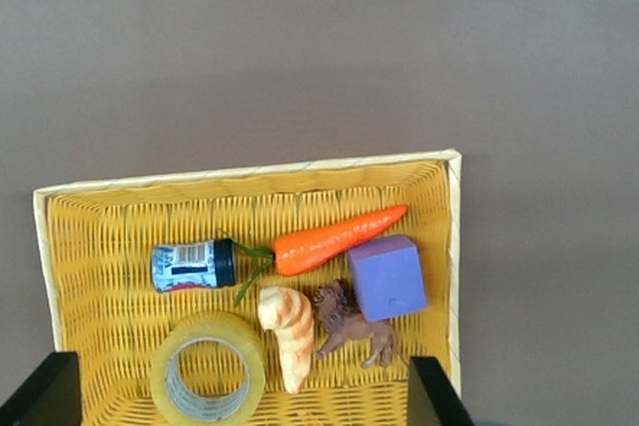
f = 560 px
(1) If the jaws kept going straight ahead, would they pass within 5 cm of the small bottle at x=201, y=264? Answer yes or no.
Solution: no
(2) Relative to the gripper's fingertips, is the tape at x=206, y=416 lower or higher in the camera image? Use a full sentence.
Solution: In the camera image, the tape at x=206, y=416 appears lower than the gripper's fingertips.
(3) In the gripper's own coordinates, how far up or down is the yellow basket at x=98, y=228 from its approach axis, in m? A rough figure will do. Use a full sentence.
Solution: For the arm to point straight at the yellow basket at x=98, y=228, its up/down shift in the gripper frame is 0.05 m down.
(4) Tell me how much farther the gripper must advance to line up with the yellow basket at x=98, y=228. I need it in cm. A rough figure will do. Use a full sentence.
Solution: The approach-axis offset between the TCP and the yellow basket at x=98, y=228 is 40 cm.
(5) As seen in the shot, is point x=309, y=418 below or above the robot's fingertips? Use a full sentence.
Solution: Point x=309, y=418 appears below the robot's fingertips in the shot.
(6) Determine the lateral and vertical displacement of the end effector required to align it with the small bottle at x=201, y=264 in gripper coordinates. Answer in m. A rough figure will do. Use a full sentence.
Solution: In the gripper's frame, pointing the fingers straight at the small bottle at x=201, y=264 calls for a shift of 0.07 m to the left and 0.08 m down.
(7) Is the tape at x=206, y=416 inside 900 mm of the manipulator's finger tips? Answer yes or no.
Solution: yes
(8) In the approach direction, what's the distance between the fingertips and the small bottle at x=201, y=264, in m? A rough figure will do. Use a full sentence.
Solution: Counting only the direction the gripper points, the small bottle at x=201, y=264 is ahead of the jaw tips by 0.36 m.
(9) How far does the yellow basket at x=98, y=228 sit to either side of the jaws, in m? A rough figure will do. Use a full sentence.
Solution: The horizontal offset in the image from the tool tip to the yellow basket at x=98, y=228 is 0.18 m to the left.
